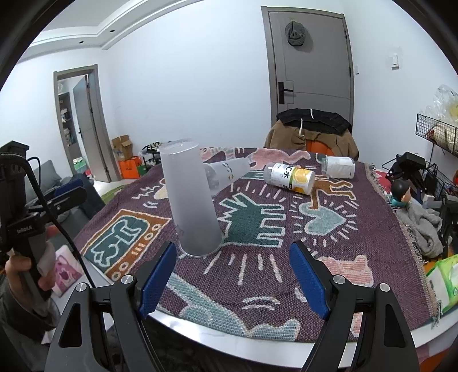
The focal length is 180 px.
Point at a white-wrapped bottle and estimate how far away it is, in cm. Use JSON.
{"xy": [296, 178], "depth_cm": 40.5}
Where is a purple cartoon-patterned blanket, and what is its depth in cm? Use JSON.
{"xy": [244, 290], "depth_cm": 22.9}
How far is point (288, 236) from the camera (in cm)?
31.1
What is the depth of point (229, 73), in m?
1.51
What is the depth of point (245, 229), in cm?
33.9
